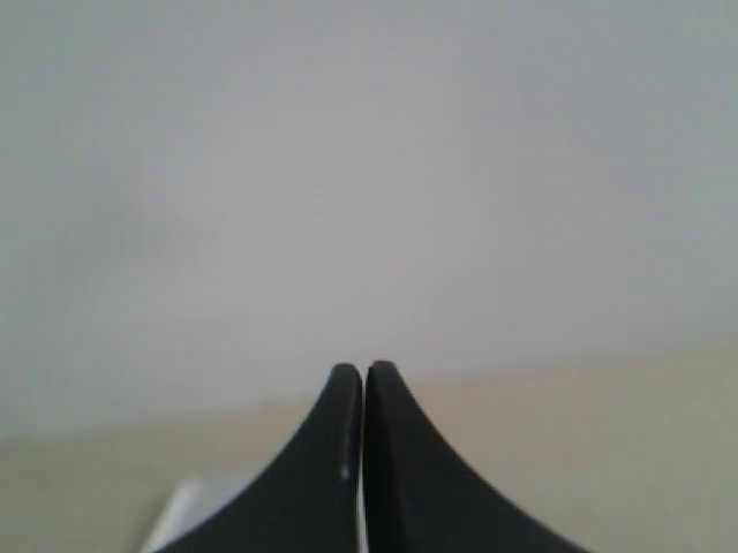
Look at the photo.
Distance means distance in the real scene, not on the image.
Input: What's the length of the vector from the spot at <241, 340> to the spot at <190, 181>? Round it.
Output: About 8 inches.
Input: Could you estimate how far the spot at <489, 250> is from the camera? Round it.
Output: About 24 inches.
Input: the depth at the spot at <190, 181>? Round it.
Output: About 22 inches.
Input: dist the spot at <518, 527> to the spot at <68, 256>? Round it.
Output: About 25 inches.
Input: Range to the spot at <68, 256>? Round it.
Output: About 24 inches.
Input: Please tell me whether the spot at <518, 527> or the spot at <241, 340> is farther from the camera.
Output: The spot at <241, 340>.
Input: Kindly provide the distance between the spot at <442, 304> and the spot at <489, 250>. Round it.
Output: About 3 inches.
